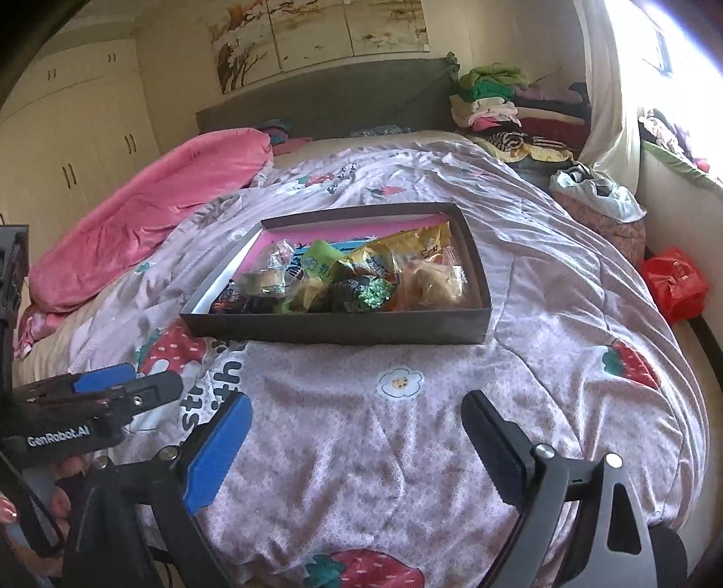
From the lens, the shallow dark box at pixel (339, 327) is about 0.222 metres away.
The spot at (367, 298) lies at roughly 0.201 metres from the camera.
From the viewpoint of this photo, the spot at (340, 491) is 0.143 metres away.
